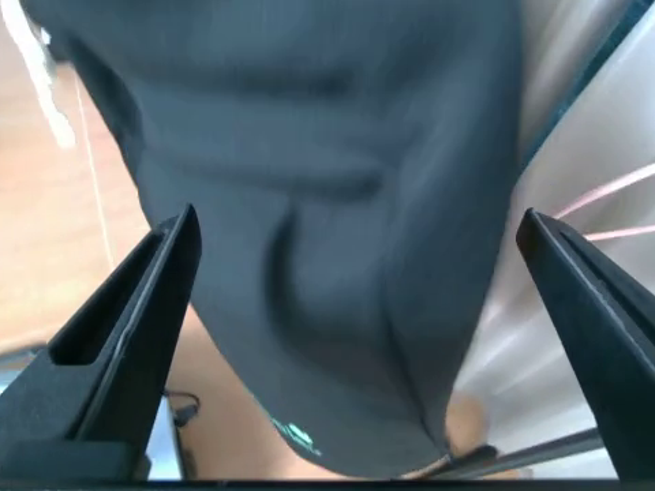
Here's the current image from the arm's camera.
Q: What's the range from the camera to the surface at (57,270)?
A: Approx. 4.0 ft
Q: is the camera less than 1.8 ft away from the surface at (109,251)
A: No
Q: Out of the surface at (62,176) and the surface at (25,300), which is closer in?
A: The surface at (25,300)
